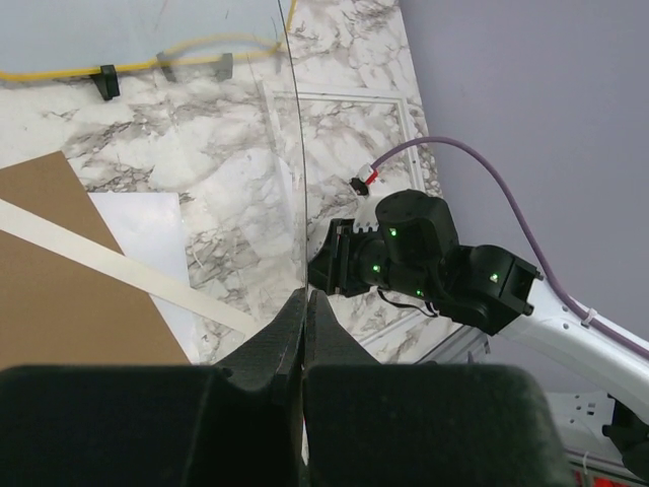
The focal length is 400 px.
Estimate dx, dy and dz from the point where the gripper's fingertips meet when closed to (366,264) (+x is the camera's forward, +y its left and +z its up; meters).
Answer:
(0.333, -0.053, 0.000)

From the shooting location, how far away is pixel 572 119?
0.69 metres

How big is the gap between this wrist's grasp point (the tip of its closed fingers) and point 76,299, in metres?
0.35

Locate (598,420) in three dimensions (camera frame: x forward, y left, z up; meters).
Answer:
(0.685, -0.473, -0.300)

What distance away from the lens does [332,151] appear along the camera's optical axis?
651 mm

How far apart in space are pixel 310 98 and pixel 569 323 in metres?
0.47

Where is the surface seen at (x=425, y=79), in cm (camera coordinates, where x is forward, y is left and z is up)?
(85.9, -21.2, 36.7)

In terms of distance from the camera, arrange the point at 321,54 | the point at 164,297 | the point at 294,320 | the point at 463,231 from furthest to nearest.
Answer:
the point at 463,231
the point at 321,54
the point at 164,297
the point at 294,320

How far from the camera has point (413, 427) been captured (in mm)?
30

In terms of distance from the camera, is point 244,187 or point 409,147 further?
point 409,147

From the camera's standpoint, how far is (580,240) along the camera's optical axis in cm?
72.7

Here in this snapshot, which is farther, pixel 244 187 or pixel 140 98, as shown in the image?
pixel 244 187

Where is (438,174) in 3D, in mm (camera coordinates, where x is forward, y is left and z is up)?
(877, -244, 164)

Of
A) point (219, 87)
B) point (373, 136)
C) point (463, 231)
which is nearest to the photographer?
point (219, 87)

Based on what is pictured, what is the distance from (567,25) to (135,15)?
0.67 meters

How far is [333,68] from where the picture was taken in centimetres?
67.0

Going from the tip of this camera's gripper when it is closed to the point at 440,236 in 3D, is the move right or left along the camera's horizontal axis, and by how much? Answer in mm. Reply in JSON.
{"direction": "right", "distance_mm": 116}

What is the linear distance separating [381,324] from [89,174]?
0.49 metres

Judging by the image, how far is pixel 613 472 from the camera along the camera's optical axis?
0.72 meters

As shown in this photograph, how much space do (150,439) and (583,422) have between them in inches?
34.64

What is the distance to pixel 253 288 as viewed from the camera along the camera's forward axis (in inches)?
20.91

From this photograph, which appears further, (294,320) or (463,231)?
(463,231)

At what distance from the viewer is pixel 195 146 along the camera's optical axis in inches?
19.40

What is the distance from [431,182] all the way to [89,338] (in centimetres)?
67.9

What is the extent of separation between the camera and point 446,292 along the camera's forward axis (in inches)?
15.94

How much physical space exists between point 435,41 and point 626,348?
69.6cm

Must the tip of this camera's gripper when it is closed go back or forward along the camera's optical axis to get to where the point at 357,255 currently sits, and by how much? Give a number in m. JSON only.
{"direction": "forward", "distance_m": 0.343}
